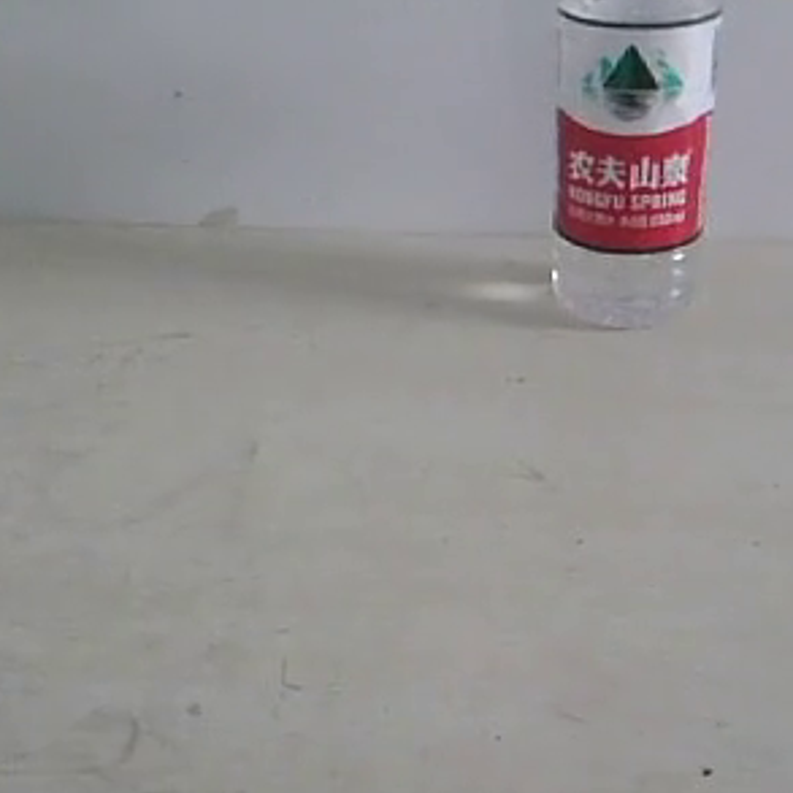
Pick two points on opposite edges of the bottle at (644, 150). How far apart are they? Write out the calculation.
Actual span: about 5.8 cm
Edges: (558, 149), (704, 152)
Span in the image = sqrt((704 - 558)^2 + (152 - 149)^2) = 146 px
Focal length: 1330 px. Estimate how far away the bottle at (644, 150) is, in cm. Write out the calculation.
Distance = focal length * actual span / span in the image = 1330 * 5.8 / 146 = 52.8 cm
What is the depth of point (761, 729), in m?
0.379
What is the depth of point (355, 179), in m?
0.660
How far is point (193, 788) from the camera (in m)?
0.366
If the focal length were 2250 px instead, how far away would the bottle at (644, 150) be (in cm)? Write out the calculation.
Distance = focal length * actual span / span in the image = 2250 * 5.8 / 146 = 89.4 cm
